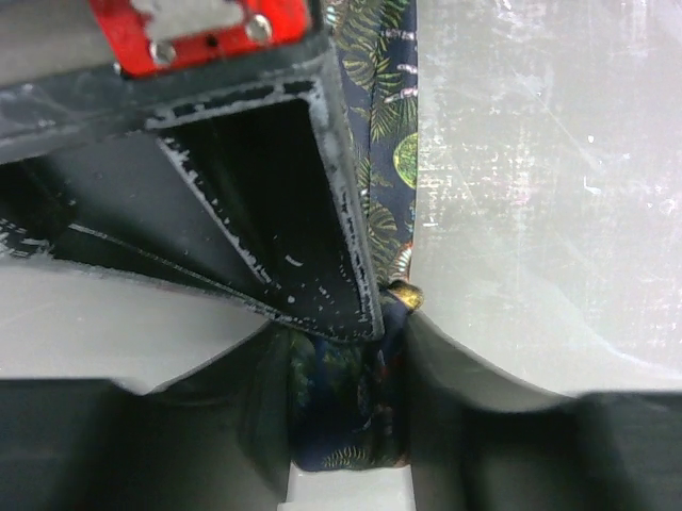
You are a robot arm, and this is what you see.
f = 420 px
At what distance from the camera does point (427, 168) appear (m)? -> The camera is 0.137 metres from point (427, 168).
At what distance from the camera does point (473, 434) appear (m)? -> The camera is 0.051 metres from point (473, 434).
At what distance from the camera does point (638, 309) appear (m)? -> The camera is 0.151 metres from point (638, 309).
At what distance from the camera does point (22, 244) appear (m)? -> The camera is 0.071 metres from point (22, 244).
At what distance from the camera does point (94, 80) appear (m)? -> The camera is 0.043 metres from point (94, 80).
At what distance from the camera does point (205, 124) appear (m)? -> The camera is 0.065 metres from point (205, 124).
